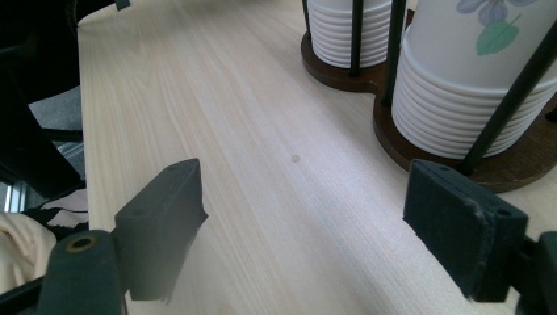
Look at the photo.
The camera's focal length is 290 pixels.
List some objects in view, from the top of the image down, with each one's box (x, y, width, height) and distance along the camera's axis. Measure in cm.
1. dark wooden canister rack: [301, 0, 256, 193]; 15.3 cm
2. white ribbed ceramic canister: [393, 0, 164, 159]; 11.8 cm
3. white ribbed ceramic canister: [307, 0, 84, 68]; 19.5 cm
4. beige cloth: [0, 213, 56, 81]; 25.4 cm

